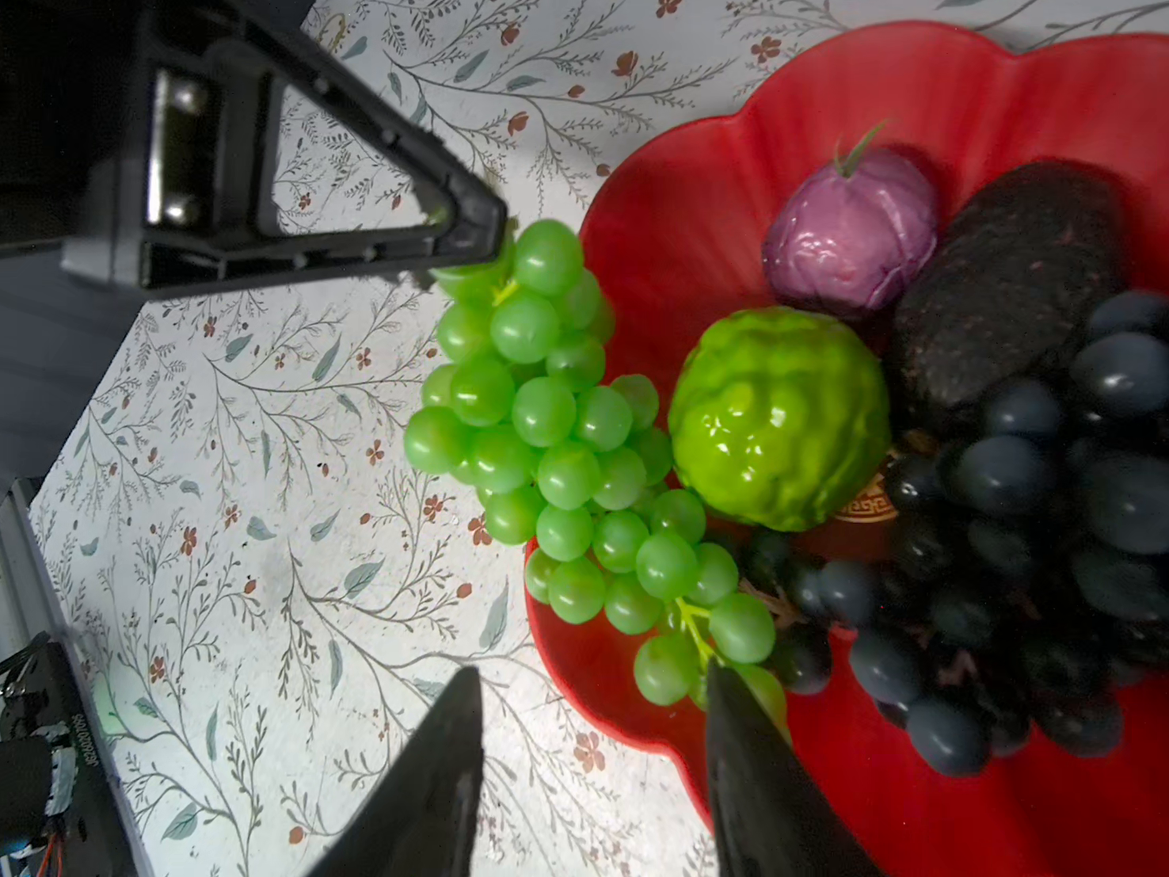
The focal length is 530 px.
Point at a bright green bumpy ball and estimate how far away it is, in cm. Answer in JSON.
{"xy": [780, 400], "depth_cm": 15.0}
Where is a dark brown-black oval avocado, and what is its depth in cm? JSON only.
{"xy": [1023, 268], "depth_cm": 14.7}
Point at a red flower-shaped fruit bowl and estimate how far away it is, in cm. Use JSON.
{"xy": [696, 199], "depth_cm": 22.4}
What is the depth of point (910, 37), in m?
0.18
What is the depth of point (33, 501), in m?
0.52
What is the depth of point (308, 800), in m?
0.27
